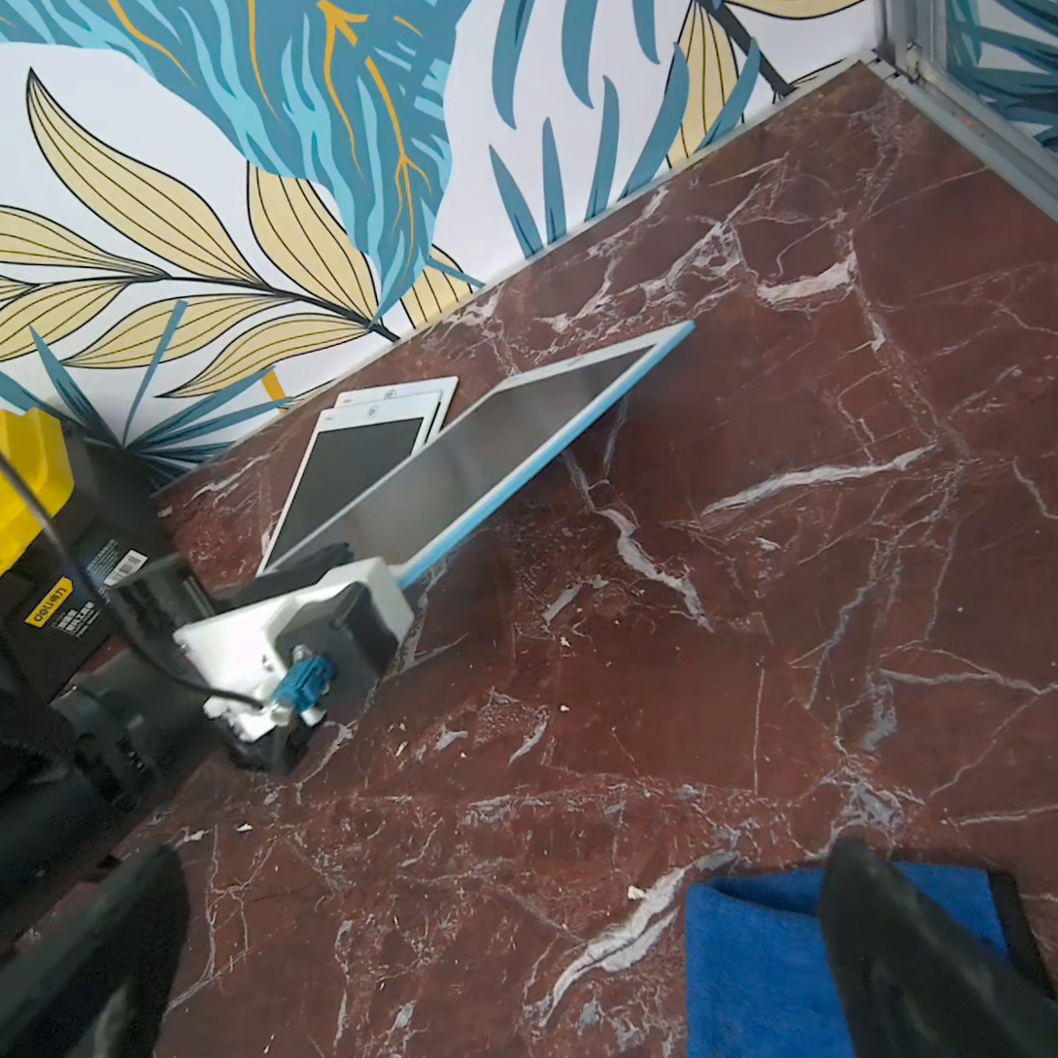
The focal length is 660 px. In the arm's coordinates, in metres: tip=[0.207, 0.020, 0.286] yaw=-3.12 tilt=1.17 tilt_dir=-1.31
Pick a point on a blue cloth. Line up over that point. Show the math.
Blue cloth: pixel (769, 1039)
Spot straight below the gripper: (803, 978)
Offset right in the picture ≈ -0.018 m
Offset up in the picture ≈ -0.020 m
Picture right, in the arm's axes = (cos(yaw), sin(yaw)) = (cos(-3.12), sin(-3.12)) = (-1.000, -0.022)
Picture up, in the arm's axes = (-sin(yaw), cos(yaw)) = (0.022, -1.000)
Move = offset right × picture right + offset up × picture up = -0.018 × (-1.000, -0.022) + (-0.020) × (0.022, -1.000) = (0.018, 0.020) m
New position = tip + move = (0.207, 0.020) + (0.018, 0.020) = (0.225, 0.040) m
Length of the move = √(0.018² + 0.020²) = 0.027 m
Lined up before moving (within 0.02 m)? 0.027 ≥ 0.02, so no
